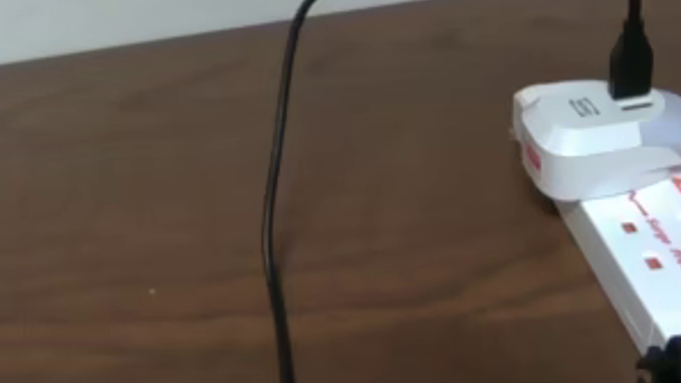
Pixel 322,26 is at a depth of 59.1 centimeters.
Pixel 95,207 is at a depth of 42.4 centimeters.
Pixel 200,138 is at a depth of 47.3 centimeters.
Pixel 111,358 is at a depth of 32.8 centimeters.
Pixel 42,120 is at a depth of 51.9 centimeters.
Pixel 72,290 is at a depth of 36.8 centimeters.
